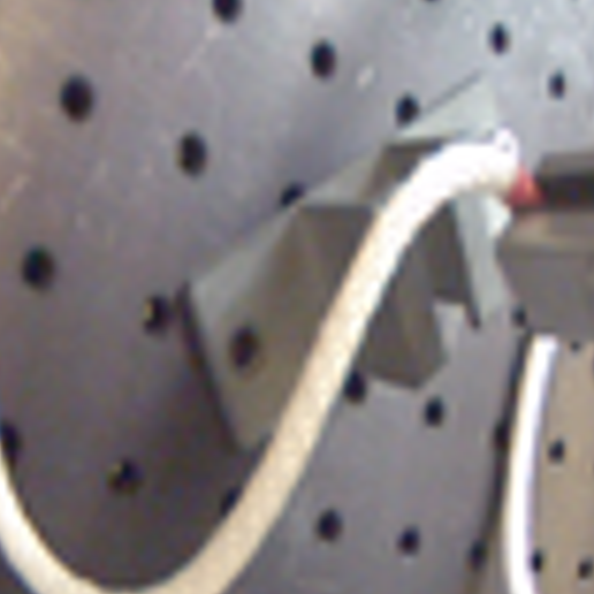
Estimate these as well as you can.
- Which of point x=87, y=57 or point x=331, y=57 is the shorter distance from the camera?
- point x=87, y=57
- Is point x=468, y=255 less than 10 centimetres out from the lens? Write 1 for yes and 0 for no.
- 0
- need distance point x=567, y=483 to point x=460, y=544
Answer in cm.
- 4.2 centimetres
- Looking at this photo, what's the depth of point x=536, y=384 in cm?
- 20.1 centimetres
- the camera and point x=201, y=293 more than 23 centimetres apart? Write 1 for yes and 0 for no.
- 0
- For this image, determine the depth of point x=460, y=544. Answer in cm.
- 19.5 centimetres
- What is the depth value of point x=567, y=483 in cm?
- 21.6 centimetres
